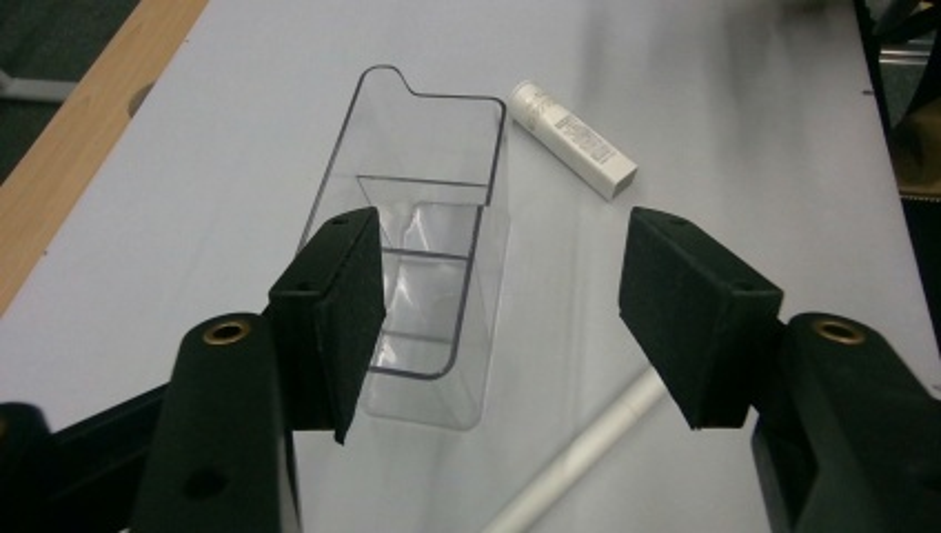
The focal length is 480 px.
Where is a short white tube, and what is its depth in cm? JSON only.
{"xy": [573, 141], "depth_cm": 27.7}
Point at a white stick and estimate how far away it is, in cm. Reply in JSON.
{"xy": [520, 514], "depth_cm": 20.7}
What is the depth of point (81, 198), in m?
0.323
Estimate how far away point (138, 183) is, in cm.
32.6
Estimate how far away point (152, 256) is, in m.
0.298
